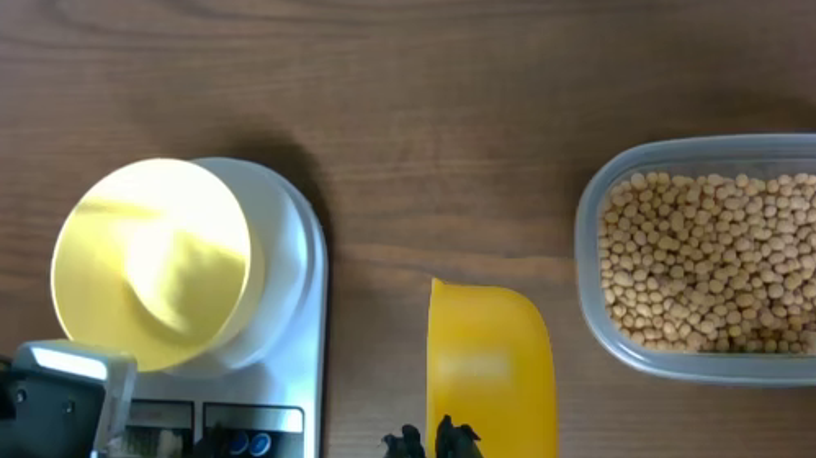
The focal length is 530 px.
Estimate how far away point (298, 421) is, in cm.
32.2
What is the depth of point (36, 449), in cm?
20.7
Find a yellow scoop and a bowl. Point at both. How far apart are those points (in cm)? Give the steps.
Yellow scoop: at (489, 370), depth ~ 11.5 cm
Bowl: at (769, 154), depth ~ 26.2 cm
Difference in the image plane ~ 18.1 cm
Depth difference = 26.2 - 11.5 = 14.7 cm
Distance = sqrt(difference in the image plane**2 + depth difference**2) = sqrt(18.1**2 + 14.7**2) = 23.3 cm
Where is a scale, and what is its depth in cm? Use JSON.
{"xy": [246, 388], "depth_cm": 32.9}
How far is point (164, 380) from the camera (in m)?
0.338
